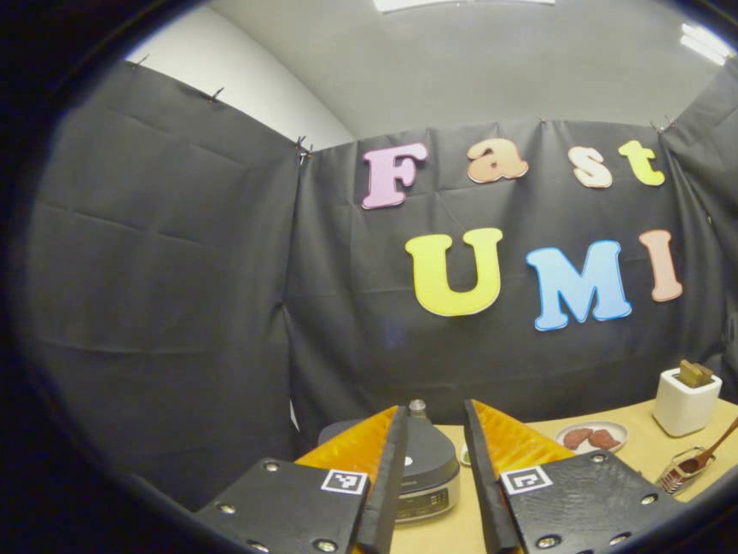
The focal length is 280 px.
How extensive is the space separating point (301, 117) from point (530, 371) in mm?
2808

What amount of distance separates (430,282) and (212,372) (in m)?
0.873

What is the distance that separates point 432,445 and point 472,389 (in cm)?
54.8

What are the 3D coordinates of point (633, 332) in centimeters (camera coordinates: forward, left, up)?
(60.1, -91.2, -24.8)

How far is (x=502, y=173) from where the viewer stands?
922mm

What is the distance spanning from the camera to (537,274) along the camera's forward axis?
2.650 feet

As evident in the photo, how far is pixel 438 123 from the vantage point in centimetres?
263.4

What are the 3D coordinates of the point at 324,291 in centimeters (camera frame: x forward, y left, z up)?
(110.4, 18.3, -6.7)

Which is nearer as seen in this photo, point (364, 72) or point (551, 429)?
point (551, 429)

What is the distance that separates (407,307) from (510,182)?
0.693 meters

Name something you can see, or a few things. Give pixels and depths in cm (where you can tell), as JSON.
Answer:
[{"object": "rice cooker", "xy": [423, 470], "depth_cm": 27.4}, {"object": "wooden table", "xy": [440, 546]}]

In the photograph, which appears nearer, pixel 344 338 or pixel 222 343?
pixel 222 343

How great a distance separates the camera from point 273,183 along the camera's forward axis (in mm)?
1199

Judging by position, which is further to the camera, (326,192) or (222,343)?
(326,192)

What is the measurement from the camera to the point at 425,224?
101.0 centimetres

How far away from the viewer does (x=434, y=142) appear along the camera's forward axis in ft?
3.603

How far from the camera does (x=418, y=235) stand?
1.010 metres

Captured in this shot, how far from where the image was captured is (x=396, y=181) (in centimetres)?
111.7
